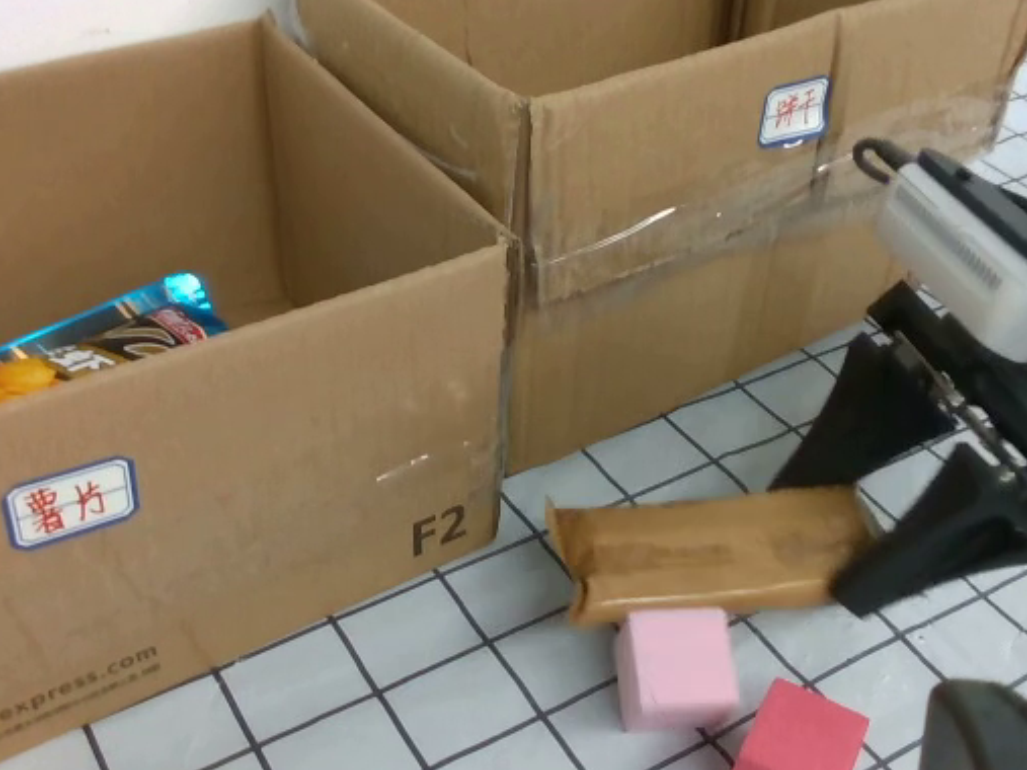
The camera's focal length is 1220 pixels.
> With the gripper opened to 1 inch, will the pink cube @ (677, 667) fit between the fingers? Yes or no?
no
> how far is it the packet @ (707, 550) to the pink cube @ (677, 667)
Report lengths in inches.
2.0 inches
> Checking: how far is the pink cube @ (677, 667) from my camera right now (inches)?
17.1 inches
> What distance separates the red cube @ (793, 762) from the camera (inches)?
15.8 inches
